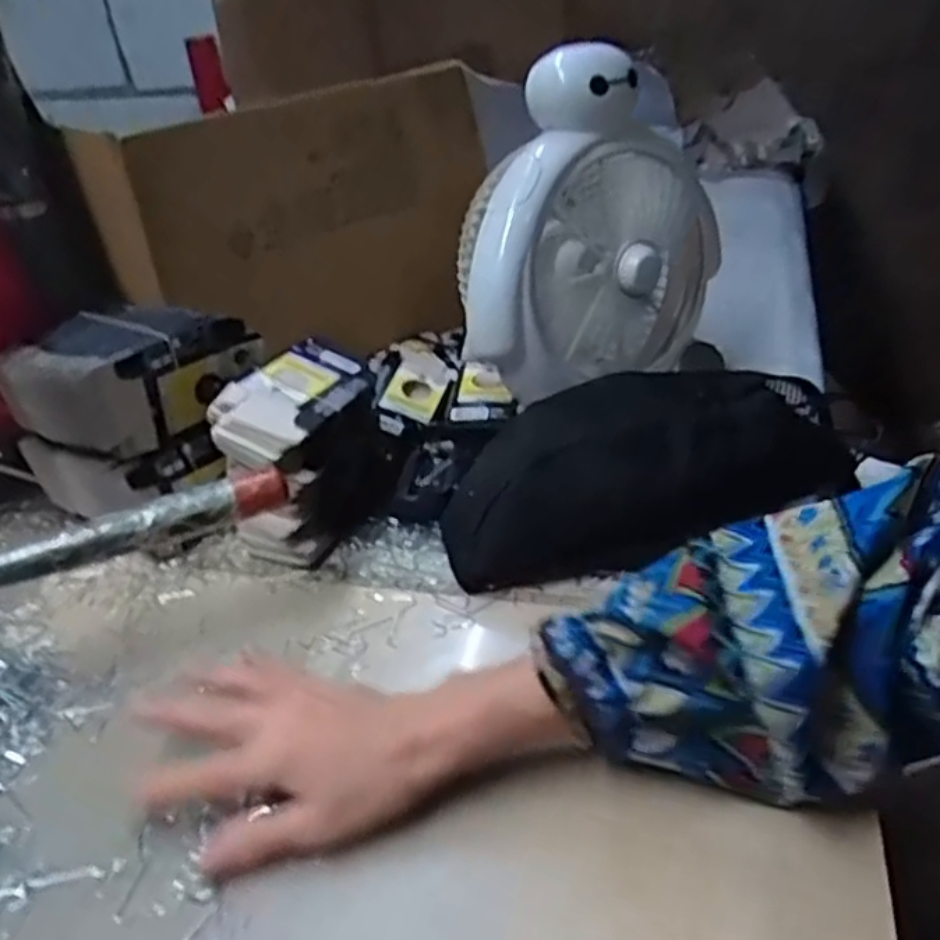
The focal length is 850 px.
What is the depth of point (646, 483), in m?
0.547
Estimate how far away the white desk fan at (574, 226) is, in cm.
66.9
